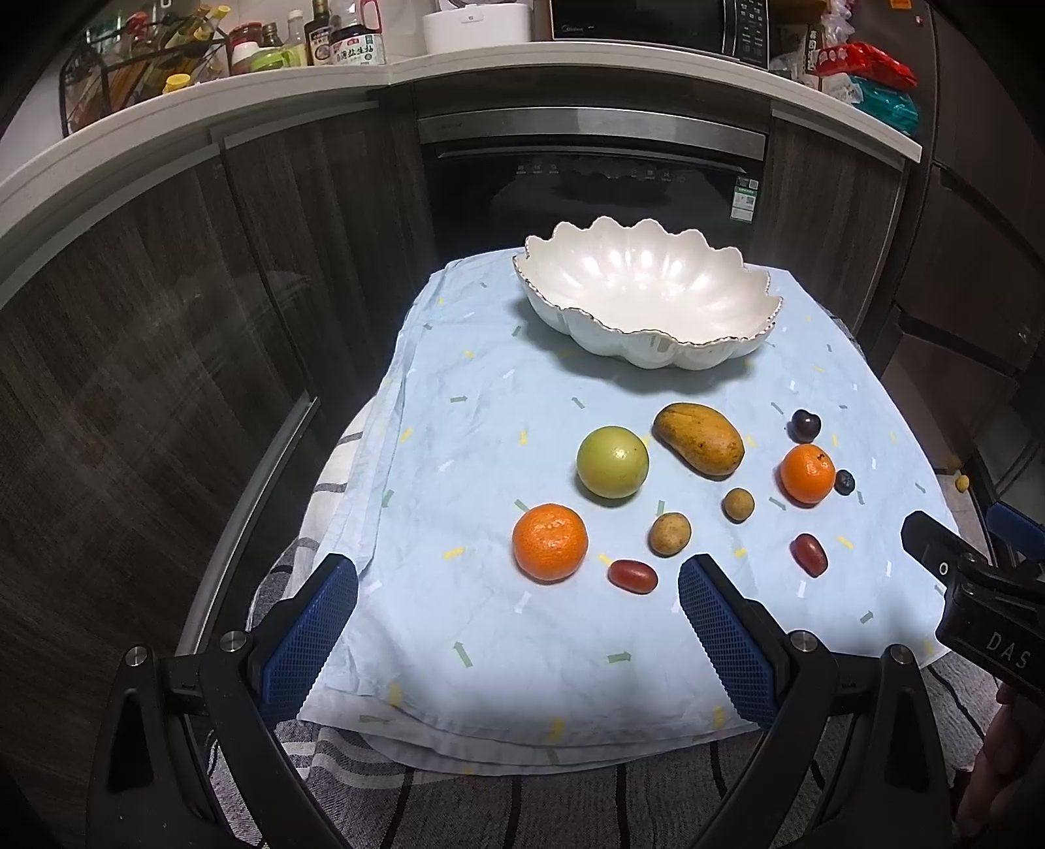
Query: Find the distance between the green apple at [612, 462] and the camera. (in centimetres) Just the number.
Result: 24.5
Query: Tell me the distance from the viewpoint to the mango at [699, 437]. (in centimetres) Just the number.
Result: 26.8
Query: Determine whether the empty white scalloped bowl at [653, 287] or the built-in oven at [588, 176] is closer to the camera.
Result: empty white scalloped bowl
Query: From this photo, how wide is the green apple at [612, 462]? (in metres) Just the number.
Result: 0.047
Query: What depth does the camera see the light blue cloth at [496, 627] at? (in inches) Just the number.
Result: 8.6
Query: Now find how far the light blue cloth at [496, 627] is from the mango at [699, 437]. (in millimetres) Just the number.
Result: 187
